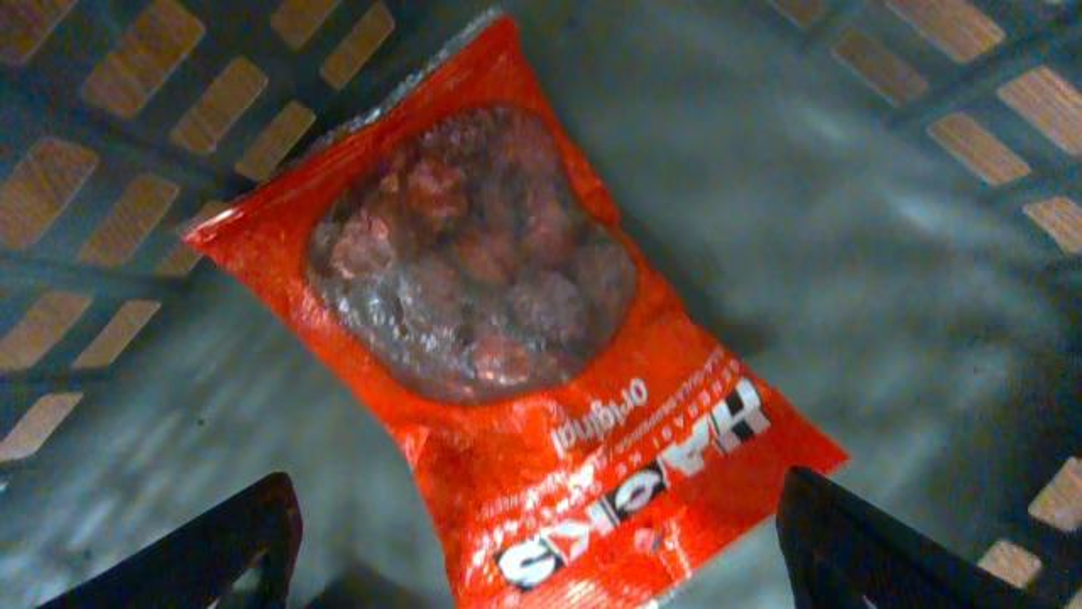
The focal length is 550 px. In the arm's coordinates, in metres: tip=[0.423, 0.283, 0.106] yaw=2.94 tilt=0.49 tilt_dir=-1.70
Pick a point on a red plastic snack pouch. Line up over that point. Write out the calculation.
Red plastic snack pouch: at (433, 251)
Going straight down, the gripper lands at: (546, 430)
Offset right in the image ≈ -0.033 m
Offset up in the image ≈ 0.050 m
Image right, in the arm's axes = (cos(yaw), sin(yaw)) = (cos(2.94), sin(2.94)) = (-0.980, 0.200)
Image up, in the arm's axes = (-sin(yaw), cos(yaw)) = (-0.200, -0.980)
Move = offset right · image right + offset up · image up = -0.033 · (-0.980, 0.200) + 0.050 · (-0.200, -0.980) = (0.022, -0.056) m
New position = tip + move = (0.423, 0.283) + (0.022, -0.056) = (0.445, 0.227) m
Distance to move = √(0.022² + (-0.056)²) = 0.060 m
Already lined up (within 0.02 m)? 0.060 ≥ 0.02, so no
